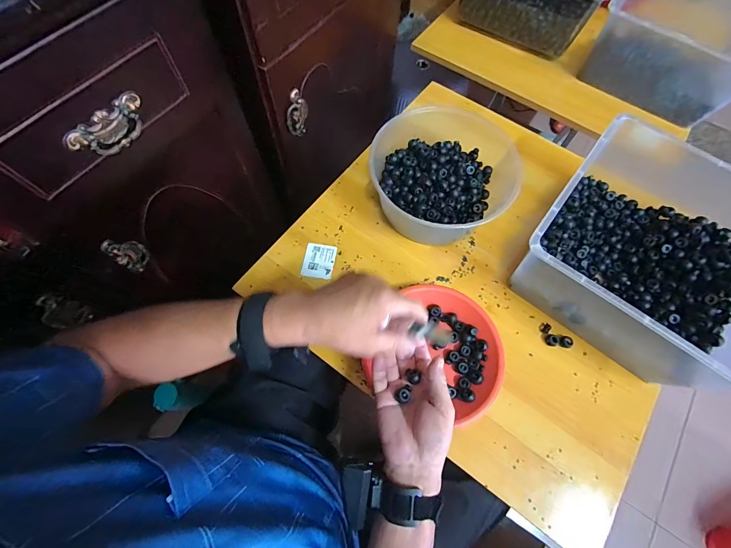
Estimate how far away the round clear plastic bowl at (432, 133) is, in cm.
57.2
